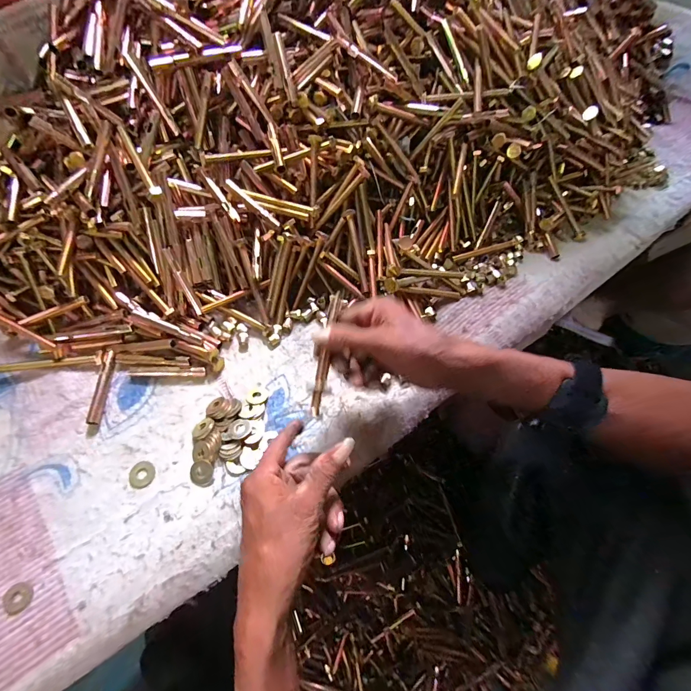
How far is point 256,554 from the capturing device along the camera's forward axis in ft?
0.837

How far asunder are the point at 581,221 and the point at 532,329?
0.733 ft

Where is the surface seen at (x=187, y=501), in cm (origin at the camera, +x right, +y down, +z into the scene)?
(-15.6, 15.5, 35.2)

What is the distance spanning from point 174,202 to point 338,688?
0.842m

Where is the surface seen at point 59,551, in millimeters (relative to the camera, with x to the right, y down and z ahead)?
(-263, 190, 328)

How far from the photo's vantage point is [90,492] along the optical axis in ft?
1.160

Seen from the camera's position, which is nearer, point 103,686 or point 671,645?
point 671,645

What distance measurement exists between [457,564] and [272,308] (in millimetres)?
595

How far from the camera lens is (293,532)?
262 mm

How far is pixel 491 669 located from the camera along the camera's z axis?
25.80 inches

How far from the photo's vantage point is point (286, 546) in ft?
0.844

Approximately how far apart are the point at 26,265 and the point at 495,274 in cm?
58.0

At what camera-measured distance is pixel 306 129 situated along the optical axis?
1.519 feet

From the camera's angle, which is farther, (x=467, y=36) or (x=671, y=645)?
(x=467, y=36)

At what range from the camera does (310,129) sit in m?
0.462

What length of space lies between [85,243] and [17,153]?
129 millimetres

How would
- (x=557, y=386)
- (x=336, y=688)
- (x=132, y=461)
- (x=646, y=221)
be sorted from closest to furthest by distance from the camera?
(x=557, y=386) → (x=132, y=461) → (x=646, y=221) → (x=336, y=688)

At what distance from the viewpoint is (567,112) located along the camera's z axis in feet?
1.597

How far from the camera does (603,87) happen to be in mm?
537

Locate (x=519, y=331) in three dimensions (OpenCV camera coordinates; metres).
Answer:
(0.219, -0.018, 0.450)

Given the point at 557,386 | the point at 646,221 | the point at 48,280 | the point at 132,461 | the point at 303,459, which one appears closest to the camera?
the point at 557,386

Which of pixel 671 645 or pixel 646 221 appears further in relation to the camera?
pixel 646 221

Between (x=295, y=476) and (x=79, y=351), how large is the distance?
12.22 inches
